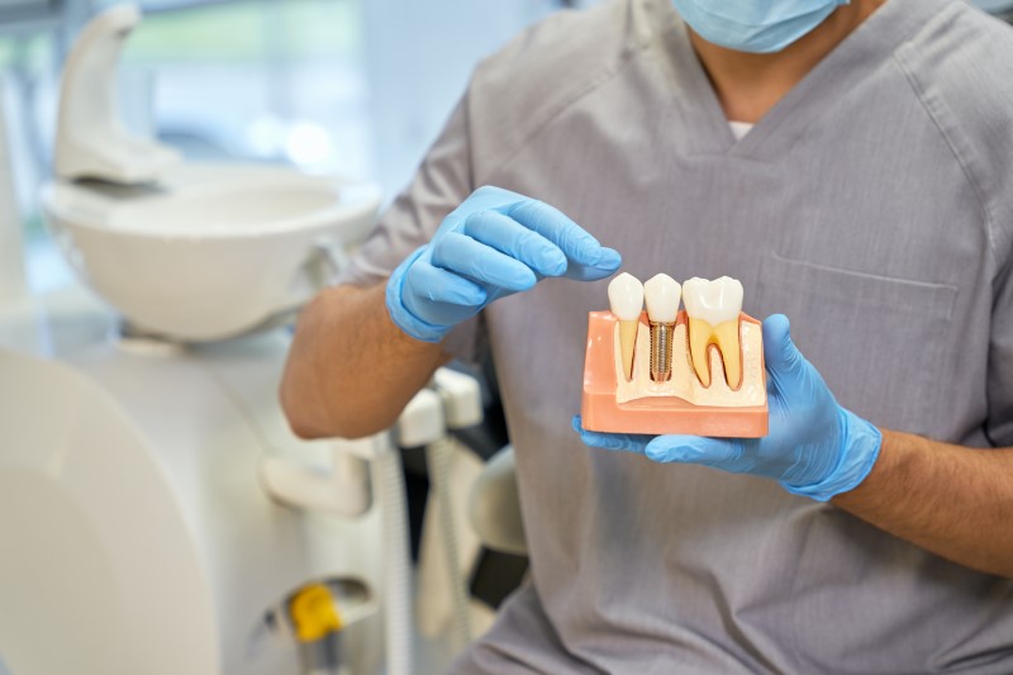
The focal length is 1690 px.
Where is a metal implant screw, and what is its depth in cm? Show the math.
Location: (661, 351)
Edges: (660, 381), (662, 323)
Span in the image = √((662 - 660)² + (381 - 323)²) = 58 px
Actual span ≈ 3.6 cm
Depth = focal length · actual span / span in the image = 1690 · 3.6 / 58 = 104.9 cm
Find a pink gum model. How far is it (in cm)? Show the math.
Location: (662, 405)
Edges: (584, 374), (766, 418)
Span in the image = √((766 - 584)² + (418 - 374)²) = 187 px
Actual span ≈ 11.3 cm
Depth = focal length · actual span / span in the image = 1690 · 11.3 / 187 = 102.1 cm
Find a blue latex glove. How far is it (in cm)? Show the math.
Location: (794, 433)
Edges: (581, 436), (878, 431)
Span in the image = √((878 - 581)² + (436 - 431)²) = 297 px
Actual span ≈ 18.3 cm
Depth = focal length · actual span / span in the image = 1690 · 18.3 / 297 = 104.1 cm
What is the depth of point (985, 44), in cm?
116.2
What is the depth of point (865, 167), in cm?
116.6
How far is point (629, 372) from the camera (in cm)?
103.5
